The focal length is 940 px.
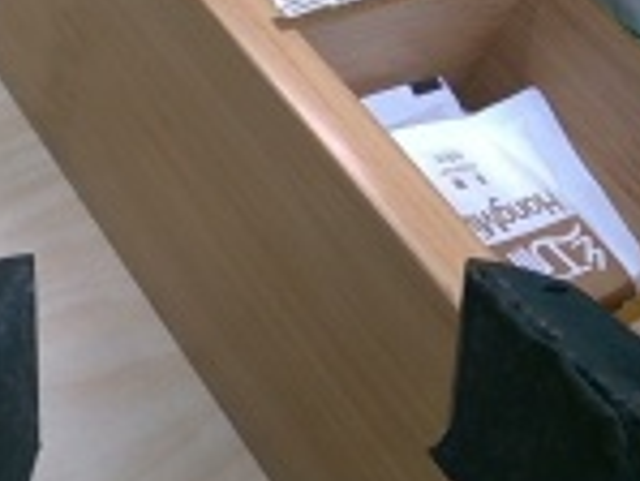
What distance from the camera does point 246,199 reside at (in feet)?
0.54

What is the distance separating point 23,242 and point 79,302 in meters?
0.02

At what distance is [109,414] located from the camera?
0.18 metres

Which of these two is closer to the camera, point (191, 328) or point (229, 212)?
point (229, 212)

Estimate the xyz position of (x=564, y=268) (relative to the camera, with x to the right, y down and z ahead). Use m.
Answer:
(0.045, 0.006, 0.183)

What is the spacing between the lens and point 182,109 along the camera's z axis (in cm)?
17.2

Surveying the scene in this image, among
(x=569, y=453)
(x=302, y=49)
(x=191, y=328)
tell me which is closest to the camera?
(x=569, y=453)

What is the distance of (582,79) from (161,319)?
0.10 meters

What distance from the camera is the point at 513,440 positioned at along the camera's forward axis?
0.09 meters

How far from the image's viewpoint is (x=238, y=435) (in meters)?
0.19

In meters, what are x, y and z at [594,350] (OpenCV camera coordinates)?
(0.024, 0.010, 0.086)

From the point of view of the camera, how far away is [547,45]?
0.20 m

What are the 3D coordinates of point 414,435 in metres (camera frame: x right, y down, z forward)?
(0.014, 0.031, 0.151)

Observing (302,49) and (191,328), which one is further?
(191,328)

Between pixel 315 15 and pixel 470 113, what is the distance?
0.199 ft

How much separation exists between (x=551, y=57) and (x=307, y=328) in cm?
8.4

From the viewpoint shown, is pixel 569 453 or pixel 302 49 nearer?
pixel 569 453

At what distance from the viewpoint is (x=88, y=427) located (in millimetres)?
182

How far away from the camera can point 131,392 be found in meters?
0.19

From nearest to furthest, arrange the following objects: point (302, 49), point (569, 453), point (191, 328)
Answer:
point (569, 453) < point (302, 49) < point (191, 328)

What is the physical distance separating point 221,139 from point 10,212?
6.8 centimetres

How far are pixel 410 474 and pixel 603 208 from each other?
7.7 cm

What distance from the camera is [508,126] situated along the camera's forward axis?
0.664 feet
